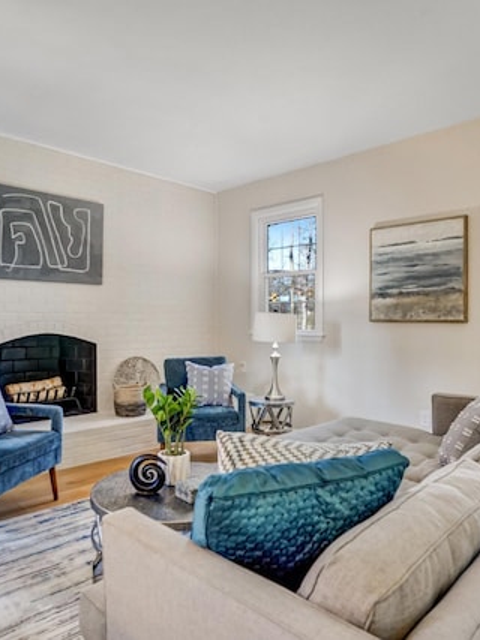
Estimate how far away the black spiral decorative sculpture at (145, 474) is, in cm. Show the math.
Edge pixels: (147, 453), (147, 496)
Actual size ≈ 18.5 cm
Apparent size = 496 - 453 = 43 px
Focal length ≈ 470 px
Distance = focal length * actual size / apparent size = 470 * 18.5 / 43 = 202.2 cm
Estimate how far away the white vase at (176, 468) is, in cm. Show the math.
Edge pixels: (174, 454), (174, 486)
Actual size ≈ 14.4 cm
Apparent size = 486 - 454 = 32 px
Distance = focal length * actual size / apparent size = 470 * 14.4 / 32 = 211.5 cm
